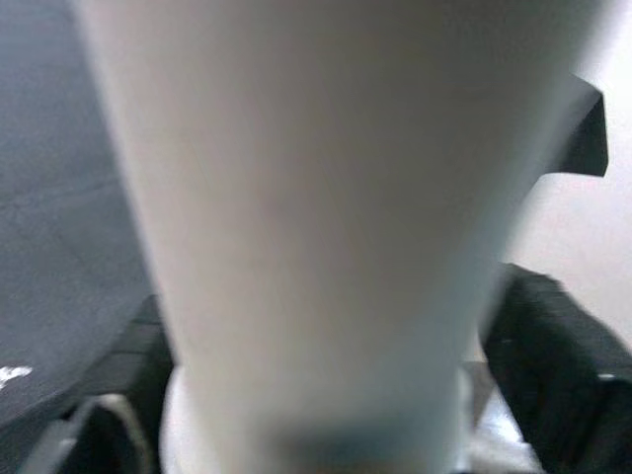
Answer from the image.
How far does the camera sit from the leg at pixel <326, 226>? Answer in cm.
approximately 4.6 centimeters

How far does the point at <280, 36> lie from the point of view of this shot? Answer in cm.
approximately 3.8 centimeters

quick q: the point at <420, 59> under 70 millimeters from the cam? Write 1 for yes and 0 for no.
1

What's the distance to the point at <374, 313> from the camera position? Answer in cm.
approximately 5.2 centimeters

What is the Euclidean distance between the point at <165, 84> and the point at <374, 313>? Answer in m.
approximately 0.037 meters

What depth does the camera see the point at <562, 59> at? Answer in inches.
approximately 1.7 inches

